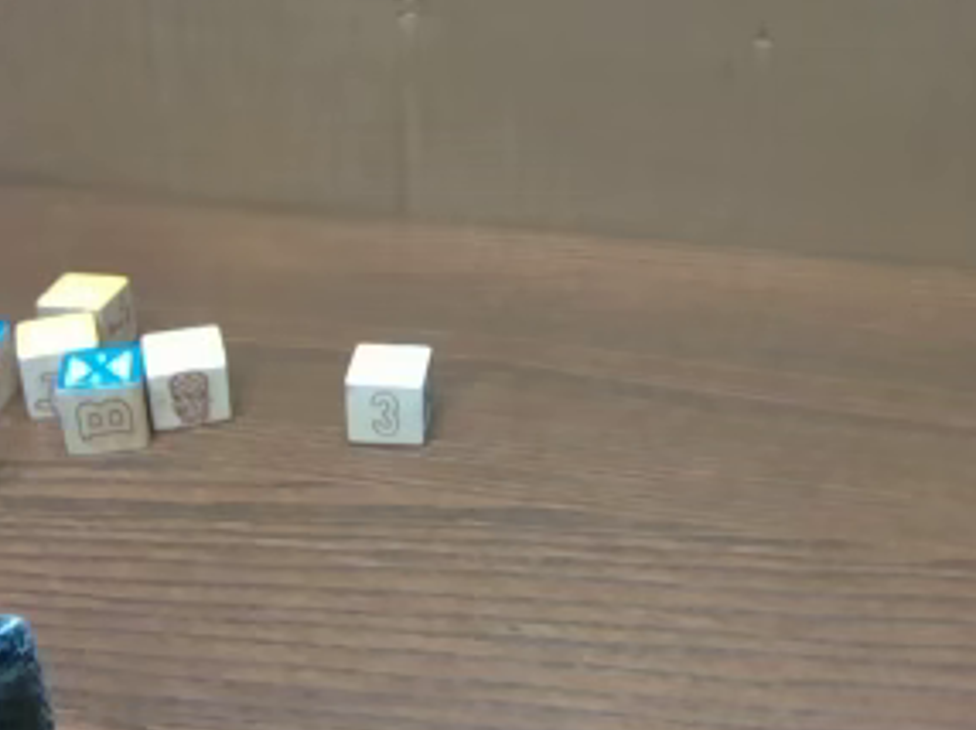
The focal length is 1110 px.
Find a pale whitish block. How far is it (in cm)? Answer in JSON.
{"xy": [390, 366], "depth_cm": 43.7}
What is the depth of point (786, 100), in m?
0.593
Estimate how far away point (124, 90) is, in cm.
64.6
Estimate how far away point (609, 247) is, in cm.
62.2
